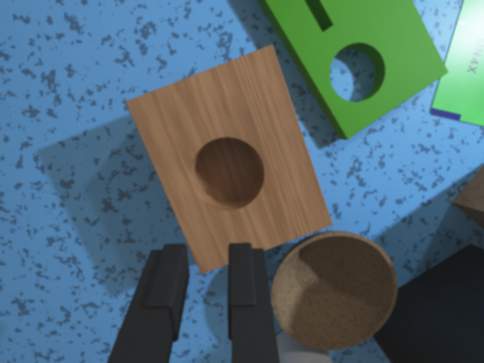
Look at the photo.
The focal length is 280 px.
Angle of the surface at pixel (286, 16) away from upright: 90 degrees
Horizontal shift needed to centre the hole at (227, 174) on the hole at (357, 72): 4.3 inches
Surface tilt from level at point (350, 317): 56 degrees
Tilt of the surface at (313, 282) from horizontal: 0 degrees
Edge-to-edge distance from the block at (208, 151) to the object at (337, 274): 0.4 inches
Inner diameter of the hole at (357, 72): 1.5 inches
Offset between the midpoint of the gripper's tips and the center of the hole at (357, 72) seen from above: 5.2 inches
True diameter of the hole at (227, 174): 1.7 inches
